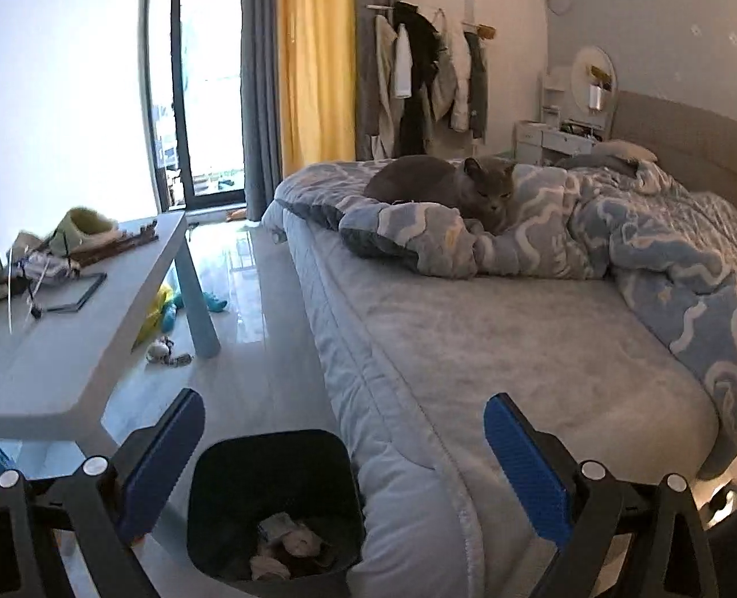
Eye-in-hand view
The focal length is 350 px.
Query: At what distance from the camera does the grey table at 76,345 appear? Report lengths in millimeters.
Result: around 340 mm
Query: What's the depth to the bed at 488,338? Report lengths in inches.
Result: around 15.6 in
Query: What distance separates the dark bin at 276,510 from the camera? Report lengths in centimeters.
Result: around 54.2 cm
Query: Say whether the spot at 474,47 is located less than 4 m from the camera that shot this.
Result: yes
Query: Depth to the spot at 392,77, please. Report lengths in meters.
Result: around 1.638 m
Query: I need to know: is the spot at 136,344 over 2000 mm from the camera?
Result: no
